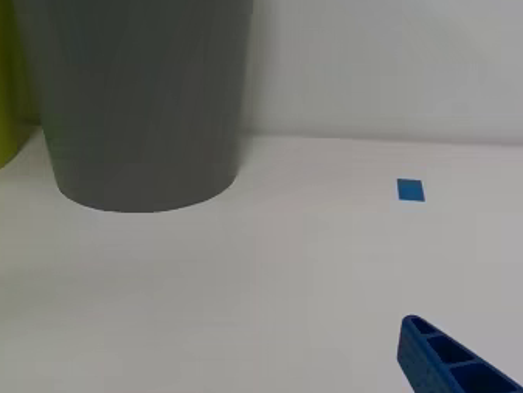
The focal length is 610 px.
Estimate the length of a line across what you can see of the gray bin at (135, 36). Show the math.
True span ~ 15.9 cm
Edge pixels: (27, 53), (245, 44)
Span in pixels = sqrt((245 - 27)**2 + (53 - 44)**2) = 218 px
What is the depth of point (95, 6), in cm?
38.9
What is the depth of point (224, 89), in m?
0.447
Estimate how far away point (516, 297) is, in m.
0.355
